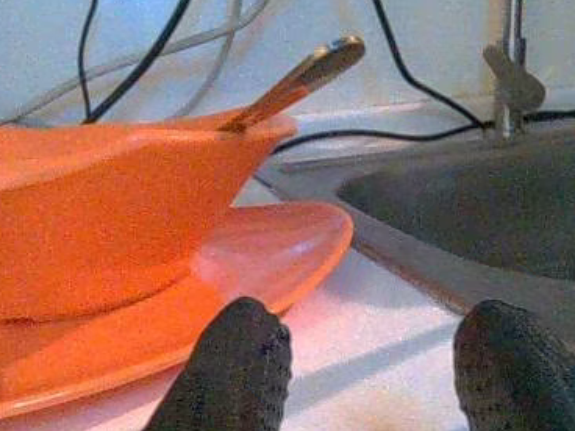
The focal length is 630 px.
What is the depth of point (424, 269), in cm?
25.0
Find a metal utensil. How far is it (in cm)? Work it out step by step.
Location: (342, 52)
Edges: (233, 130), (359, 39)
Apparent span = sqrt((359 - 233)**2 + (130 - 39)**2) = 155 px
True span ~ 4.6 cm
Depth = focal length * true span / apparent span = 630 * 4.6 / 155 = 18.7 cm
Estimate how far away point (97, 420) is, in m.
0.16
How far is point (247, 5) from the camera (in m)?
0.52
